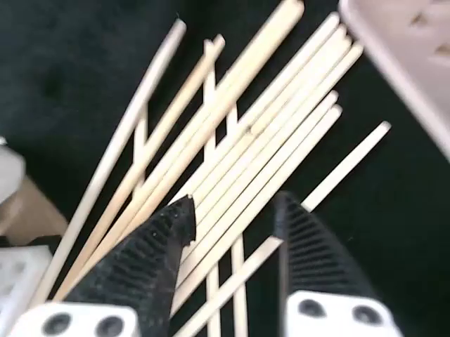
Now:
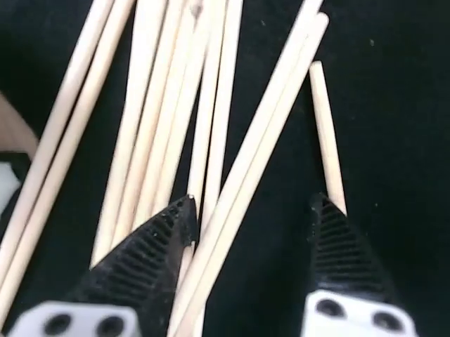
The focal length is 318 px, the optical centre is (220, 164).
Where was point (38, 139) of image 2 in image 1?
[70, 222]
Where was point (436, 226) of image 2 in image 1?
[410, 252]
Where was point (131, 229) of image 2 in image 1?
hidden
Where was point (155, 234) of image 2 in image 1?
on the gripper
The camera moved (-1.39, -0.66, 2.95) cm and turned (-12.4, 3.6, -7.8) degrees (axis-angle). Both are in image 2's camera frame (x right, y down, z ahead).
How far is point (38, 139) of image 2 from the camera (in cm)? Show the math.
Match in image 1: (70, 222)
Lens distortion: small
Without the rotation = (70, 222) rotated by (12.4, -3.6, 7.8) degrees = (44, 131)
Parallax in y = 131 - 139 = -8 px, too small to triangulate
Depth by eye ≈ 12.9 cm
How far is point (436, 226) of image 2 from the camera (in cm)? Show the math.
Match in image 1: (410, 252)
Lens distortion: small
Without the rotation = (410, 252) rotated by (12.4, -3.6, 7.8) degrees = (369, 201)
Parallax in x = 369 - 436 = -67 px
Pixels from centre = 369 - 220 = 149 px
Depth = (focal length × move right - pixels from centre × move ahead) / parallax = (318 × (-1.39) - 149 × 2.95) / (-67) = (-442.02 - 439.55) / (-67) = -881.57 / (-67) = 13.2 cm
